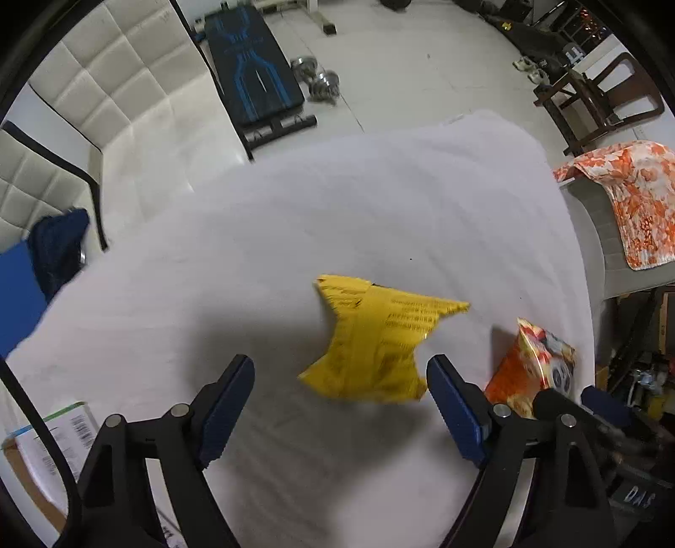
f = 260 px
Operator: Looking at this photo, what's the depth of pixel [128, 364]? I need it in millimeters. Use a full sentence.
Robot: Pixel [128, 364] has a depth from the camera of 136 millimeters.
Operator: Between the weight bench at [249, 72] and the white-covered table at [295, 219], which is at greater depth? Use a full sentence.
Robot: Looking at the weight bench at [249, 72] and the white-covered table at [295, 219], the one further back is the weight bench.
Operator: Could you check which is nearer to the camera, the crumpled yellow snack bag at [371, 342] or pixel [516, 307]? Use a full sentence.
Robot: Of the crumpled yellow snack bag at [371, 342] and pixel [516, 307], the one in front from the camera's view is the crumpled yellow snack bag at [371, 342].
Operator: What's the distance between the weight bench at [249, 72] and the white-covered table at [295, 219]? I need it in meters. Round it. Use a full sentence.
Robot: The Euclidean distance from the weight bench at [249, 72] to the white-covered table at [295, 219] measures 1.03 meters.
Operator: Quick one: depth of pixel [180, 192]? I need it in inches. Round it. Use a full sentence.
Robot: Measured from the camera, pixel [180, 192] is 17 inches away.
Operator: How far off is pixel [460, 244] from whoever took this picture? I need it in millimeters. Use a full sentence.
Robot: Pixel [460, 244] has a depth from the camera of 151 millimeters.
